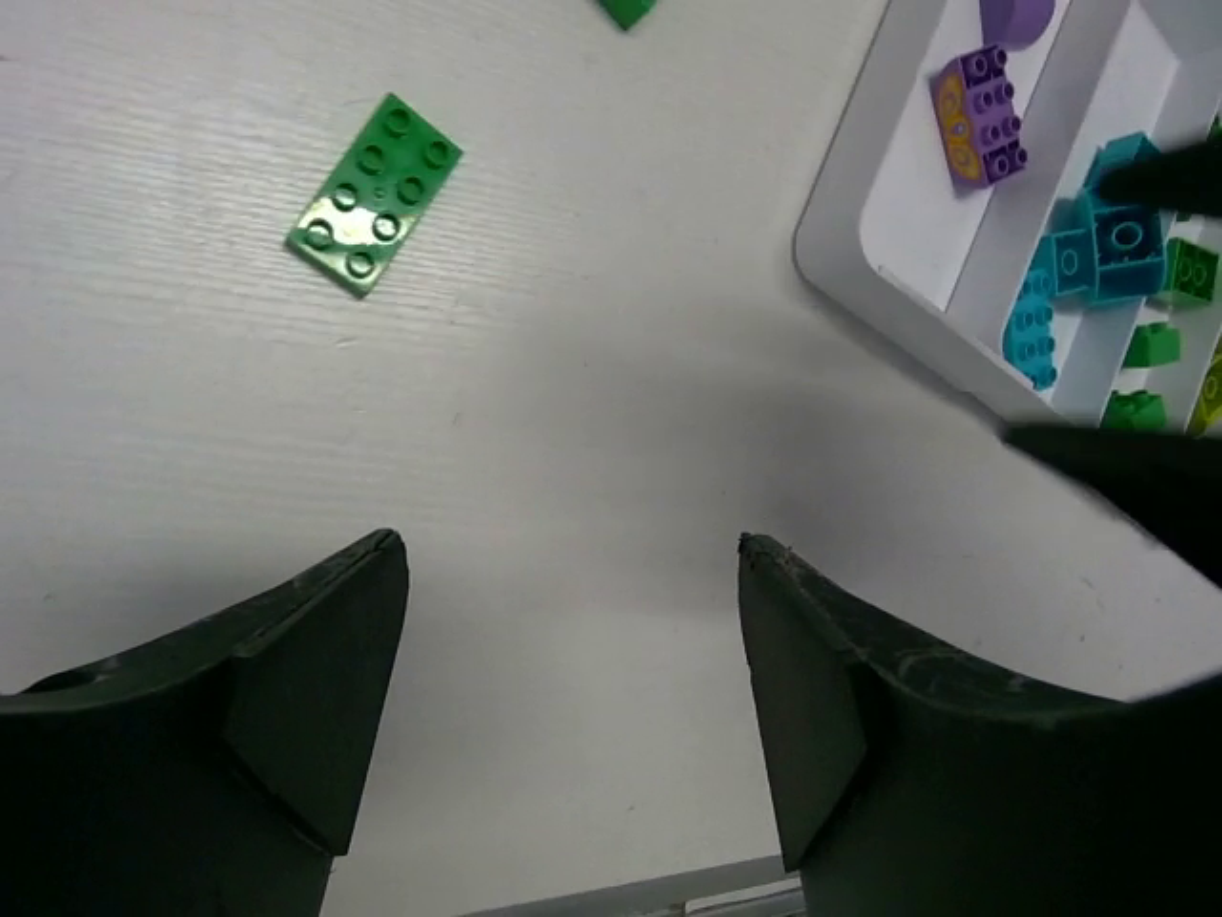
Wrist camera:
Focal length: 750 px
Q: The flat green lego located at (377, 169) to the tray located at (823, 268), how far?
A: 19.4 cm
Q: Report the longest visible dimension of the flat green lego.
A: 6.3 cm end to end.
